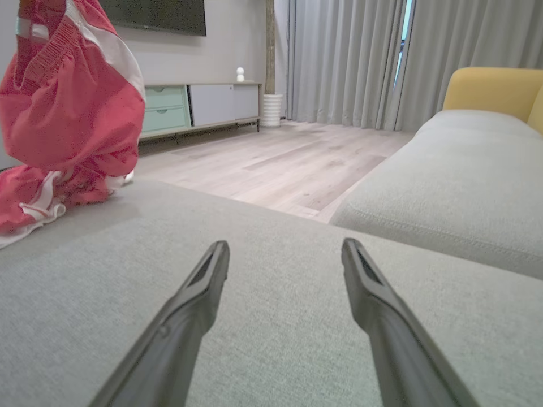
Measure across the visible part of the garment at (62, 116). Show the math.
True size ≈ 28.2 cm
Opposite edges: (1, 247), (108, 21)
Size in the image = √((108 - 1)² + (247 - 21)²) = 250 px
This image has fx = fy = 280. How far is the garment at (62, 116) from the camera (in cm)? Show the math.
Depth = focal length · true size / size in the image = 280 · 28.2 / 250 = 31.6 cm
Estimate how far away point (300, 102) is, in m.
3.74
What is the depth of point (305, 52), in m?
3.47
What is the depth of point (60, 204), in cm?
35.4
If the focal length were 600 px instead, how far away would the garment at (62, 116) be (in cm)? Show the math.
Depth = focal length · true size / size in the image = 600 · 28.2 / 250 = 67.7 cm
